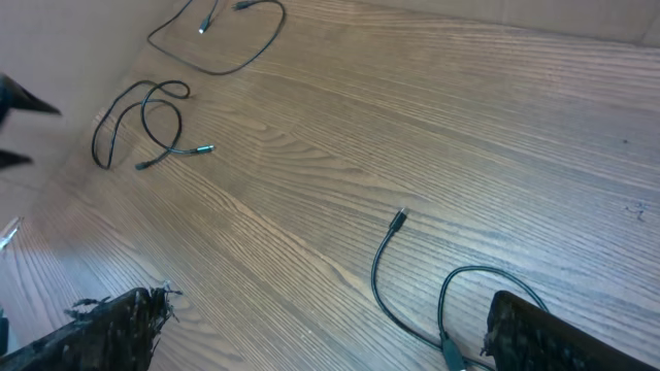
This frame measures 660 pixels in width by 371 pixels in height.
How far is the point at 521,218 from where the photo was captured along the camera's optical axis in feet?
1.146

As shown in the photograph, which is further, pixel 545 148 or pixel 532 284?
pixel 545 148

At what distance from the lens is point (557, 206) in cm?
34.0

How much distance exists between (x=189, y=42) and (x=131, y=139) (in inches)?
9.35

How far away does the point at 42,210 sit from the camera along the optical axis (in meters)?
0.709

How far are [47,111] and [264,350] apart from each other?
488 mm

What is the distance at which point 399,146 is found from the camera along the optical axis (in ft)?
1.419

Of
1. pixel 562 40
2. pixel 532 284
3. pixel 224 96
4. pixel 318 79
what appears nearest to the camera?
pixel 532 284

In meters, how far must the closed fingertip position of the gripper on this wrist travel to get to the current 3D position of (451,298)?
0.298

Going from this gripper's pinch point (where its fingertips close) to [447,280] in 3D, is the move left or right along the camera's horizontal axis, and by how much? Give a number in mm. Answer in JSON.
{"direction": "right", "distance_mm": 127}

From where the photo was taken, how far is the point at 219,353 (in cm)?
43.2

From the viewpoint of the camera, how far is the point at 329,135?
48.3 cm

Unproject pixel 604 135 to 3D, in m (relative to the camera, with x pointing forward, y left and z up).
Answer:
(0.345, -0.289, 0.050)

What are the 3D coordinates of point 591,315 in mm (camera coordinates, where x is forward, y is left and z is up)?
(300, -239, -120)

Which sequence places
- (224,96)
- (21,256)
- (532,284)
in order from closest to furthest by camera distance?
1. (532,284)
2. (224,96)
3. (21,256)

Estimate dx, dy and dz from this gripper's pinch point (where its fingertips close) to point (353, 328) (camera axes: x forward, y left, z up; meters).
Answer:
(0.283, -0.029, -0.129)

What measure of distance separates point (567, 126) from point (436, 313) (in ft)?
0.815

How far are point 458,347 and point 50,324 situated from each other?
2.189ft

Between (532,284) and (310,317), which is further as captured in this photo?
(310,317)

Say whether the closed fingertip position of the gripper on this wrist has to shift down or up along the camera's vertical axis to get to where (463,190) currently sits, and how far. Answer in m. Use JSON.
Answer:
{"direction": "up", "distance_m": 0.027}

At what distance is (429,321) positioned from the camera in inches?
13.78

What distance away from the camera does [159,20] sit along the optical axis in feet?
2.566

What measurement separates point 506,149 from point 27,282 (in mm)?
860

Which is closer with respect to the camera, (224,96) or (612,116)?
(612,116)

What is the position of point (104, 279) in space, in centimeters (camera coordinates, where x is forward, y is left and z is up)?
(56.3, 37.8, -16.3)

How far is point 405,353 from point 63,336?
0.348 metres

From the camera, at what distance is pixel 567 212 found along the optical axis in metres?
0.335
